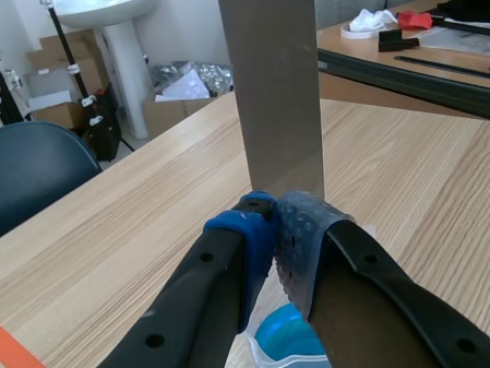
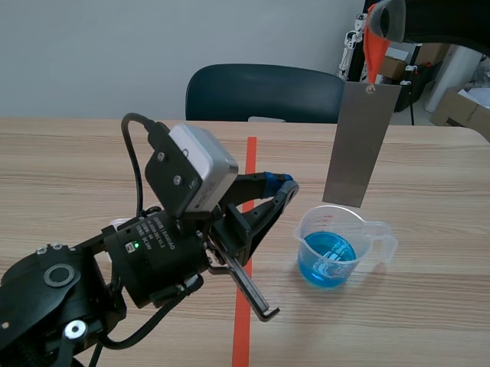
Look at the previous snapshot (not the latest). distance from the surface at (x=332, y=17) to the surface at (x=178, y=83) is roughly 126 centimetres
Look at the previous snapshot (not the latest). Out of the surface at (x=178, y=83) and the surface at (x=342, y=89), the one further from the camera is the surface at (x=178, y=83).
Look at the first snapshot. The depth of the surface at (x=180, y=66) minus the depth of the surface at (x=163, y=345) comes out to 230 centimetres.
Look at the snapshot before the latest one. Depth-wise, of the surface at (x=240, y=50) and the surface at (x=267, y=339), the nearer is the surface at (x=240, y=50).
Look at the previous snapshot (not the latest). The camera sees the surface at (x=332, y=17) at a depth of 112 centimetres.
